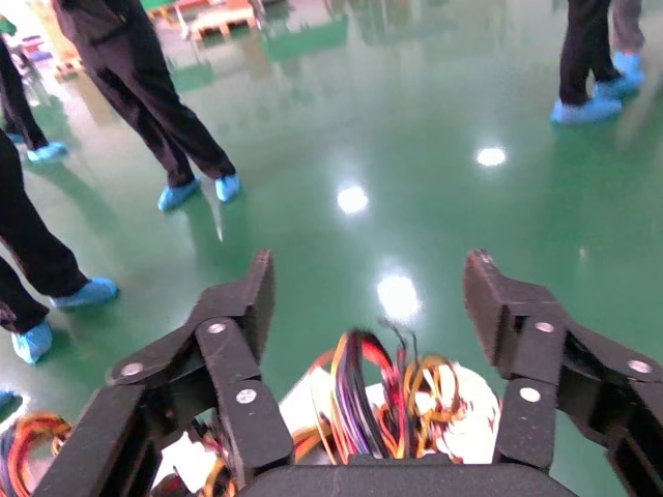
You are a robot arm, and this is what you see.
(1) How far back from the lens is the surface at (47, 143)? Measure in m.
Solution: 3.478
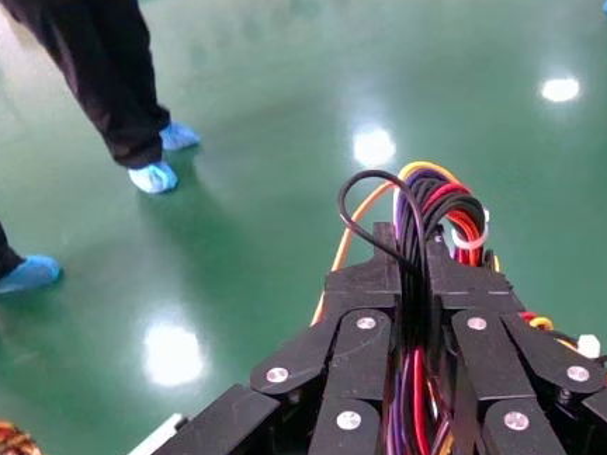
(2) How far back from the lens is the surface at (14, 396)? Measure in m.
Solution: 1.660
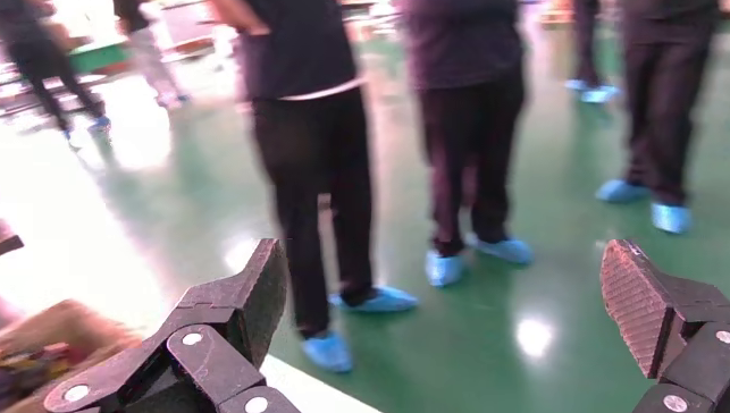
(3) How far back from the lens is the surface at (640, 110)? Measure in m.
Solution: 1.973
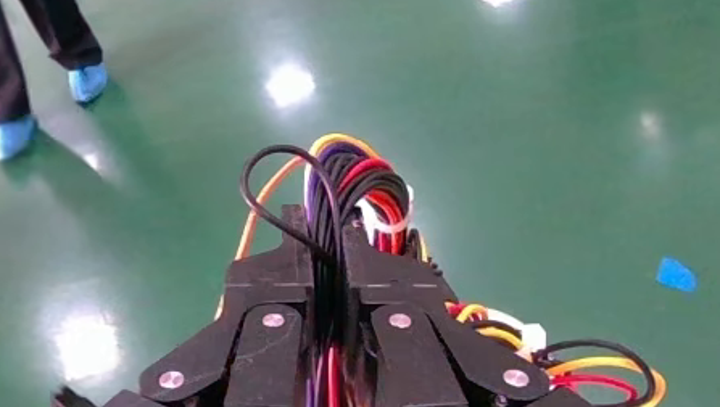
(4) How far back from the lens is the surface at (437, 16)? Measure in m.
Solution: 2.181
